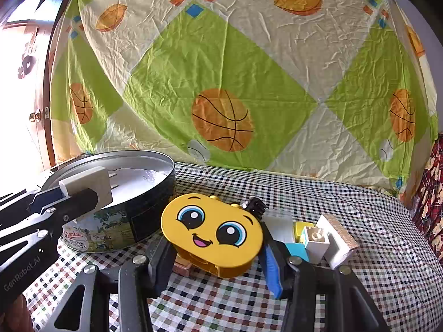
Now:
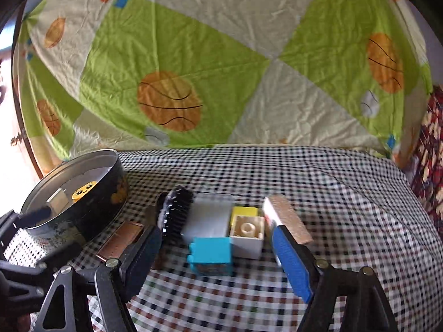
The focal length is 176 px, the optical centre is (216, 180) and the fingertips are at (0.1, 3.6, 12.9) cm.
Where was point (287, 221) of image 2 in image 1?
[341, 232]
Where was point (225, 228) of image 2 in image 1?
[292, 237]
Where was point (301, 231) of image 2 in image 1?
[351, 240]
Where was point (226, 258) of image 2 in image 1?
[306, 257]
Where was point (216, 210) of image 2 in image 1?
[281, 223]
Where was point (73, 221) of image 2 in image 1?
[128, 216]
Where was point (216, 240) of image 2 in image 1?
[293, 244]
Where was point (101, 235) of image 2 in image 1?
[152, 237]
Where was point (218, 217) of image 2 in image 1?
[284, 228]
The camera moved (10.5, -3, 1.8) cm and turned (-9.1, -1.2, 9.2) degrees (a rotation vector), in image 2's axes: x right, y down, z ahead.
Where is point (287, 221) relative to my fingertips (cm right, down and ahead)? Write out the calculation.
Match in image 1: (341, 232)
Lens distortion: too large to triangulate
Depth by eye ~ 17.2 cm
Right of the camera ~ 7.5 cm
Down from the camera ~ 4.4 cm
From the fingertips = (right, down, depth) - fingertips = (7.5, 4.4, 17.2) - (0.1, 3.6, 12.9) = (7.4, 0.8, 4.3) cm
Between the fingers? no
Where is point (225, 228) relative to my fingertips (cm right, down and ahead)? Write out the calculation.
Match in image 1: (292, 237)
Lens distortion: too large to triangulate
Depth by eye ~ 20.1 cm
Right of the camera ~ 1.1 cm
Down from the camera ~ 5.7 cm
From the fingertips = (right, down, depth) - fingertips = (1.1, 5.7, 20.1) - (0.1, 3.6, 12.9) = (1.0, 2.1, 7.2) cm
Between the fingers? no
